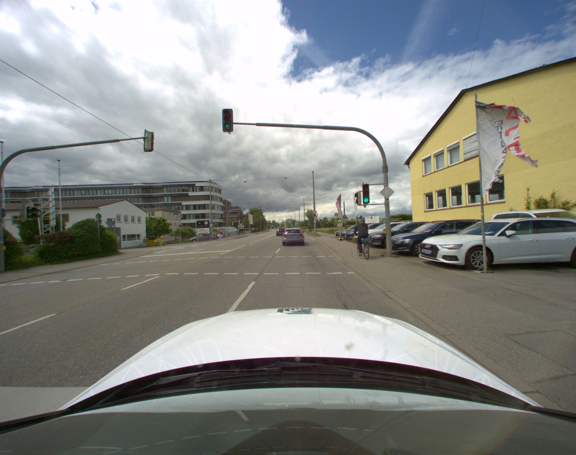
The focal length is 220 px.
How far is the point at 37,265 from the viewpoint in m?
11.3

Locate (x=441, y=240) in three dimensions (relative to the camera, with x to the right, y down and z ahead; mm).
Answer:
(4626, 450, 6653)

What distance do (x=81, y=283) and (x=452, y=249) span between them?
11511mm

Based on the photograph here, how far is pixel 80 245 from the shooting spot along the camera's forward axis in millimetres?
13701

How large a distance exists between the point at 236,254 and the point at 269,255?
226 cm

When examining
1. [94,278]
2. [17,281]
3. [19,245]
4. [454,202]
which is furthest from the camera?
[454,202]

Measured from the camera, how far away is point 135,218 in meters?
40.7

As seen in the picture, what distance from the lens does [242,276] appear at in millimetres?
6948

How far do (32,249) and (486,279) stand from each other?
1952 cm

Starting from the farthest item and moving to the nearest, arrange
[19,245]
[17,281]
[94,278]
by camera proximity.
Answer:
1. [19,245]
2. [17,281]
3. [94,278]

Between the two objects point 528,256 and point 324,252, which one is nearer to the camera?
point 528,256

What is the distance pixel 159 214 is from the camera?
5876 cm

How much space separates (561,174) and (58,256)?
26907mm

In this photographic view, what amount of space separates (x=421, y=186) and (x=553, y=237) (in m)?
16.3

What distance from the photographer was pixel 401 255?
9655 mm

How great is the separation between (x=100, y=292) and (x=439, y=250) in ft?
30.5

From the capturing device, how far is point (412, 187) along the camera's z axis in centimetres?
2248

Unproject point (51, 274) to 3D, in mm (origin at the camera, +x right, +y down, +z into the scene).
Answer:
(-10715, 2123, 9578)

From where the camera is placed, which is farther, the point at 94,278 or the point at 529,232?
the point at 94,278

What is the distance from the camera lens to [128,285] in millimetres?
6102

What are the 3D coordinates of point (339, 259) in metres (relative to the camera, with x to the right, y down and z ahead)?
(2.22, 1.53, 10.08)

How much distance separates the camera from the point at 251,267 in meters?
8.55
